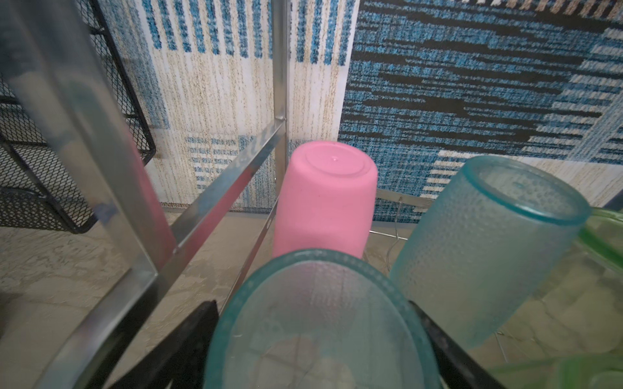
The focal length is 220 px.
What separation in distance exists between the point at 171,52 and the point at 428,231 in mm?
293

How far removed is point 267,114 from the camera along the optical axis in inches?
10.62

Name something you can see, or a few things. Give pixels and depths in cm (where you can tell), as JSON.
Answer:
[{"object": "back pink cup", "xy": [325, 198], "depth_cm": 12.9}, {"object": "teal cup", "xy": [320, 296]}]

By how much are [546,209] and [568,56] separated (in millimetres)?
250

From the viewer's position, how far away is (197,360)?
72 millimetres

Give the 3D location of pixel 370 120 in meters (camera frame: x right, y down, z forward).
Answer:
(0.078, -0.084, 0.274)

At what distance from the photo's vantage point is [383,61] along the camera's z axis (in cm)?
23.8

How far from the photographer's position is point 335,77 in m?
0.247

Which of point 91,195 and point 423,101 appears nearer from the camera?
point 91,195

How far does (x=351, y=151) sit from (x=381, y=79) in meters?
0.140

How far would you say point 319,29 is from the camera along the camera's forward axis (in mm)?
221

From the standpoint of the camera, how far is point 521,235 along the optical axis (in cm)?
11.0

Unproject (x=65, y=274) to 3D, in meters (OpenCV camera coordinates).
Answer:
(-0.259, 0.083, 0.233)

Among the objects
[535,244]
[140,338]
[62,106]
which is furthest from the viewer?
[140,338]

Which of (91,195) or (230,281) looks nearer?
(91,195)

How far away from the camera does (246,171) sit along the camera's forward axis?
14.0cm

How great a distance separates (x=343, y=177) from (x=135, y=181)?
0.097 metres

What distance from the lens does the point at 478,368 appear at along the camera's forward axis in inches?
2.37
